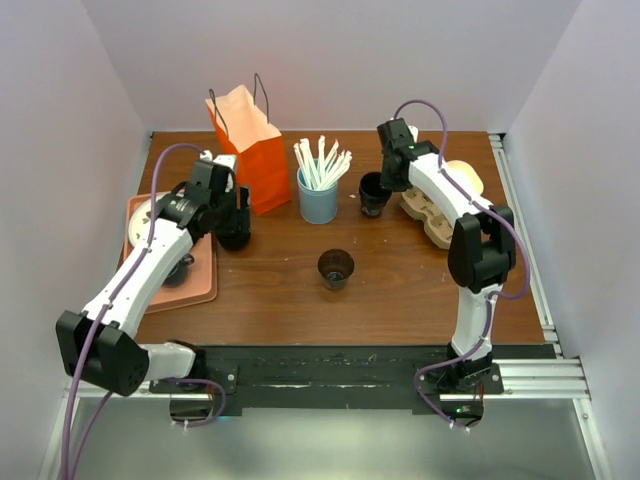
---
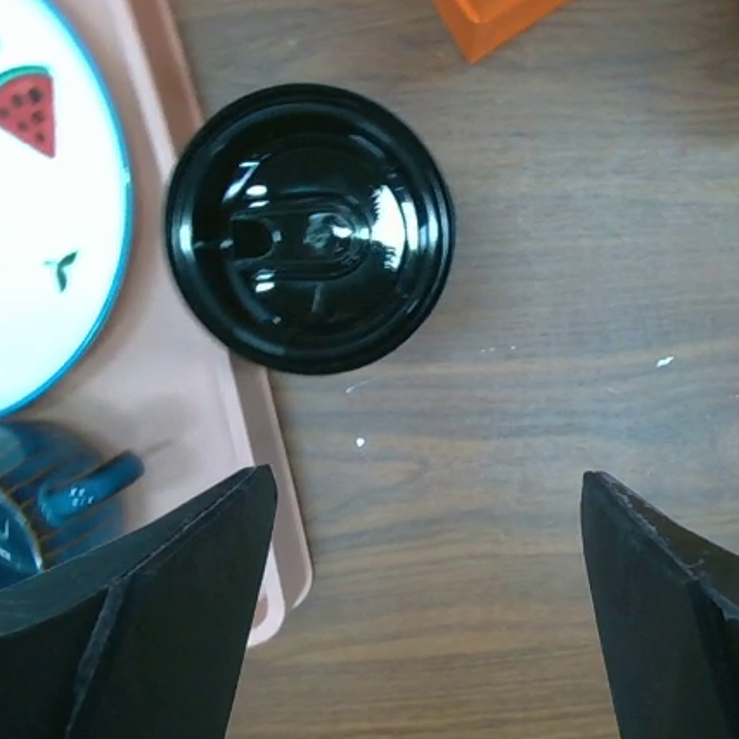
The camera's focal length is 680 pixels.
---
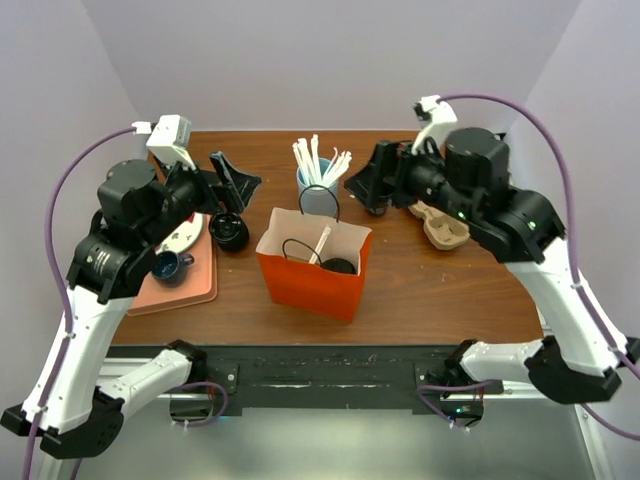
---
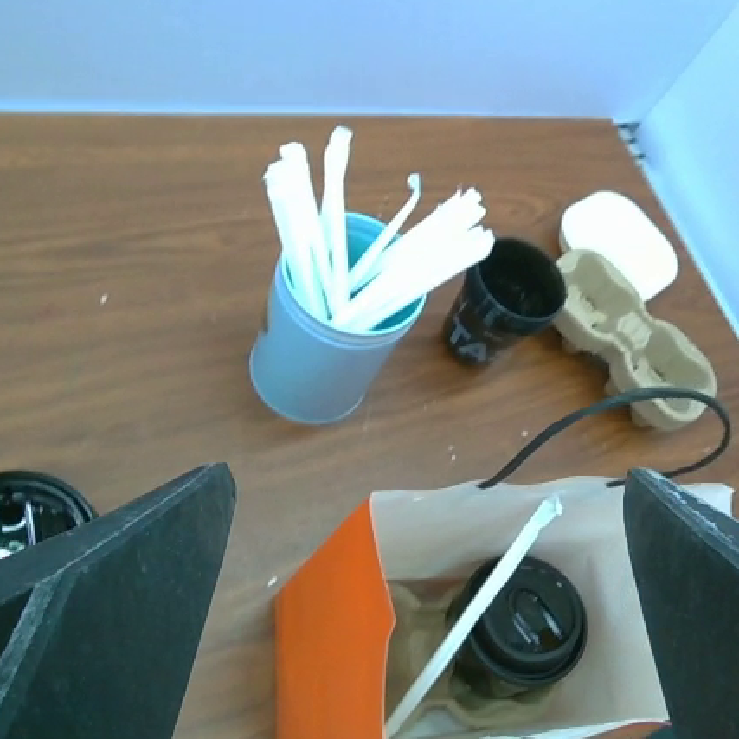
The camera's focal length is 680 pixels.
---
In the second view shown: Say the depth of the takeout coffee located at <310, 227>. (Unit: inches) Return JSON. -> {"value_in": 9.0}
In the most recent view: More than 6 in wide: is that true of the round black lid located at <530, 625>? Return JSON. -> {"value": false}
